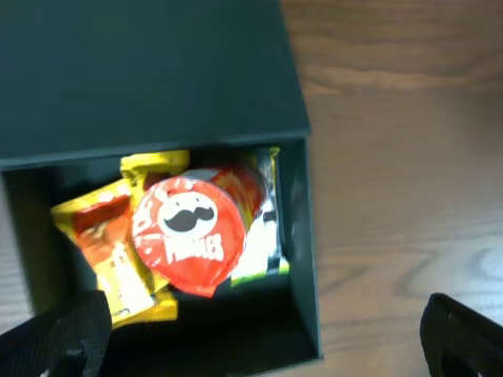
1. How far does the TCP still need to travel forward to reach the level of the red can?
The axial distance from the jaws to the red can is 103 millimetres.
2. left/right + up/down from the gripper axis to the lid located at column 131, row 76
The in-plane displacement from the gripper axis to the lid located at column 131, row 76 amounts to 87 millimetres to the left and 40 millimetres up.
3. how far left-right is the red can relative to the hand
The horizontal offset in the image from the tool tip to the red can is 37 millimetres to the left.
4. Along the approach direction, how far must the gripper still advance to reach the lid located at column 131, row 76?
Along where the gripper points, the separation between its tips and the lid located at column 131, row 76 is 164 millimetres.
